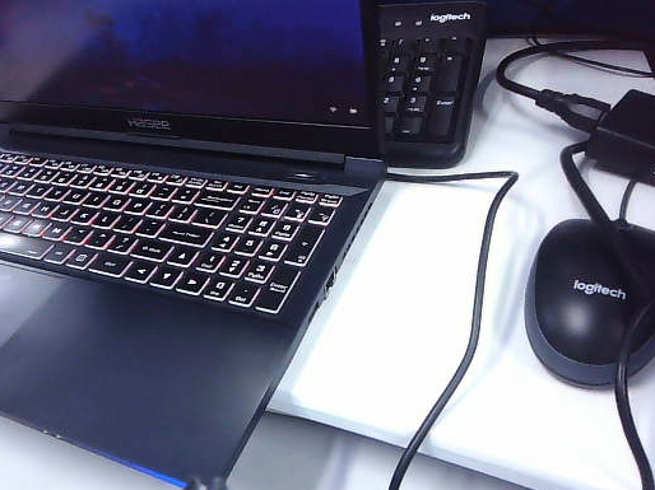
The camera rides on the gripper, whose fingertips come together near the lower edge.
* **the dark mouse at (581, 302) left-right offset from the jaws:** 14.3 centimetres to the right
* **the separate black keyboard at (432, 43) distance from fingertips:** 41.5 centimetres
